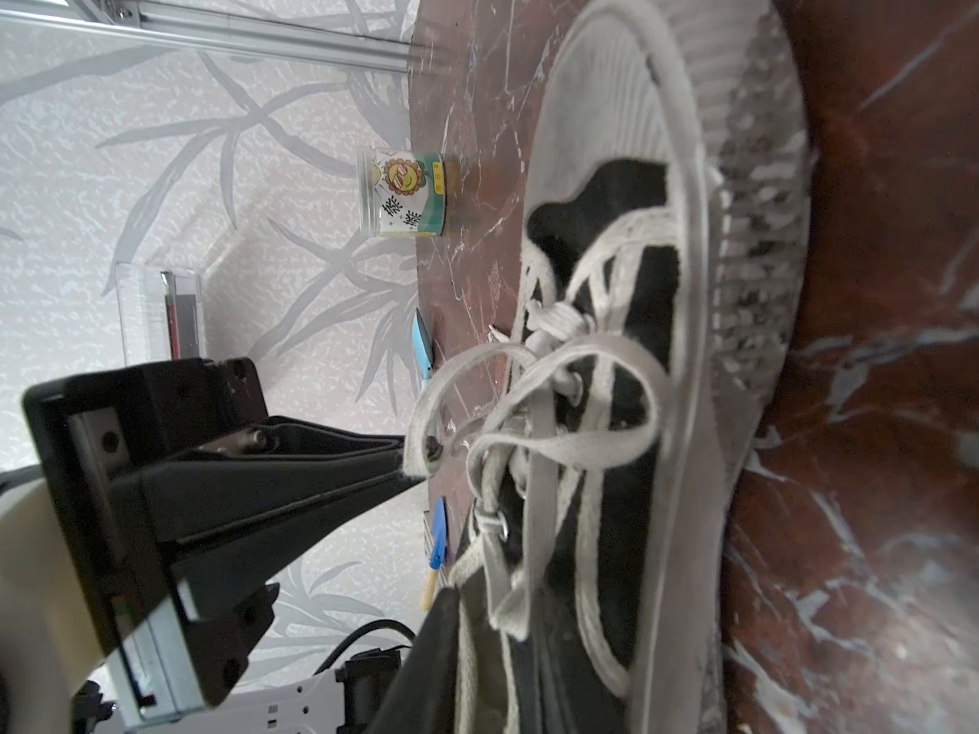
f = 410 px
Tell me the along-axis distance from the gripper's tips to the sneaker @ (667, 179). Use centimetres. Round it. Answer: Roughly 3 cm.
What left-right shift would put the TCP in line with the sneaker @ (667, 179)? Use centimetres. Round it. Answer: From here, 4 cm to the right.
Tell me the up/down offset of the sneaker @ (667, 179) relative to the end effector's line of sight in the wrist image. Use centimetres. Round it. Answer: Shift 8 cm up to line up.
